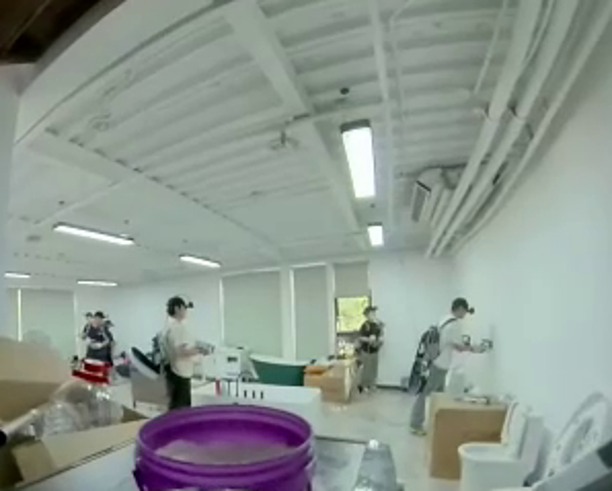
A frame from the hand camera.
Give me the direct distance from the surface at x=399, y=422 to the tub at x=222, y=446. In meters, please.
4.097 meters.
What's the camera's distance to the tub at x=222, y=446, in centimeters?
27.0 centimeters.
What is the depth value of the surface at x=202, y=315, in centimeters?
492.7 centimeters.
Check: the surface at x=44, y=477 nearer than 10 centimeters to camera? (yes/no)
No.
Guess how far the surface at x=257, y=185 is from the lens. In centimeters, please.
347.2 centimeters.
